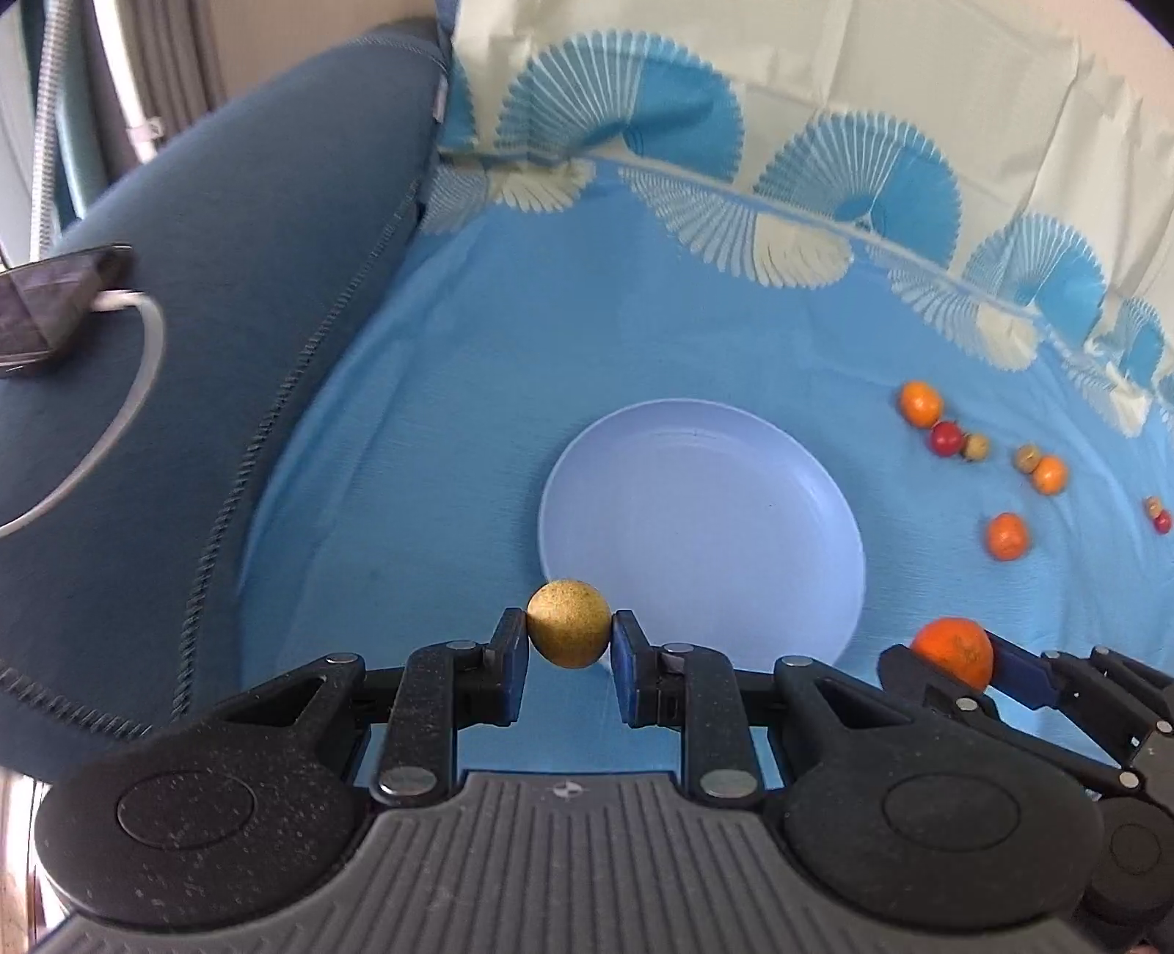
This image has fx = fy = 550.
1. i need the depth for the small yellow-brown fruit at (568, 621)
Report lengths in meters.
0.132 m
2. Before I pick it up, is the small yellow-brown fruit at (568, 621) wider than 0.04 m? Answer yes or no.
no
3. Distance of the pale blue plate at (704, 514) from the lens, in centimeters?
32.4 cm
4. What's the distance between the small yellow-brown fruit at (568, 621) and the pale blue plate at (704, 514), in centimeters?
20.9 cm
